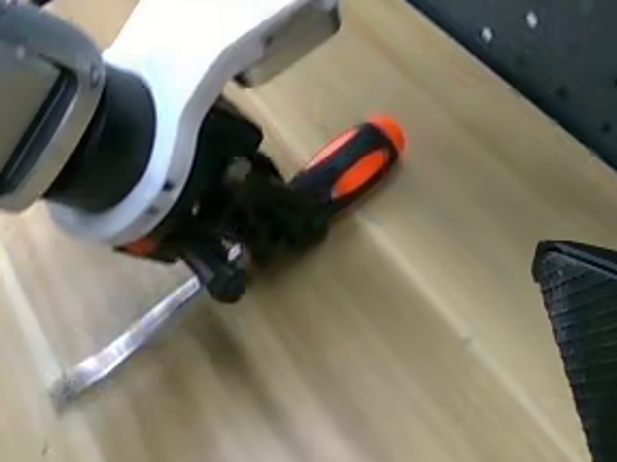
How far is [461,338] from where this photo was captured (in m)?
0.332

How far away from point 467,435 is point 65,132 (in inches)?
6.90

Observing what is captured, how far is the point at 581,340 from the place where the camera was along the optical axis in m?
0.102

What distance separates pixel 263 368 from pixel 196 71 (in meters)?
0.126

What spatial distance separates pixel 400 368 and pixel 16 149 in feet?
0.550

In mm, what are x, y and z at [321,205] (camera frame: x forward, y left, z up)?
(352, -4, 11)

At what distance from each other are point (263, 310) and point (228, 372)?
0.098 ft

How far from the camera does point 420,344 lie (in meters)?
0.331

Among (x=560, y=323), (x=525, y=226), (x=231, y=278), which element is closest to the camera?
(x=560, y=323)

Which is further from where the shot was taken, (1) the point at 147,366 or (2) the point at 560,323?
(1) the point at 147,366

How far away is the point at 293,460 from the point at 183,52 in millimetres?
149

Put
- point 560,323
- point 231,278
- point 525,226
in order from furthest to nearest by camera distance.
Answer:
point 525,226 → point 231,278 → point 560,323

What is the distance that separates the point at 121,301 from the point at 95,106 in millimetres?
130

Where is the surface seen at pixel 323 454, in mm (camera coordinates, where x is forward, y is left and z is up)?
(309, -4, -79)

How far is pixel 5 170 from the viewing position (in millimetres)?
232

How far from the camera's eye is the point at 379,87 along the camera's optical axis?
0.412m

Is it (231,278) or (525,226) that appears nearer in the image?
(231,278)

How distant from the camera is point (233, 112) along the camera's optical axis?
28.7cm

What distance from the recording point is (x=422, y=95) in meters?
0.407

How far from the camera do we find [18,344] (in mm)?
338

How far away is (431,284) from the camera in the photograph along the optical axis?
346mm

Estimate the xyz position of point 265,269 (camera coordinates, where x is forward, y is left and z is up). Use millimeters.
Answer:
(354, 18, -16)
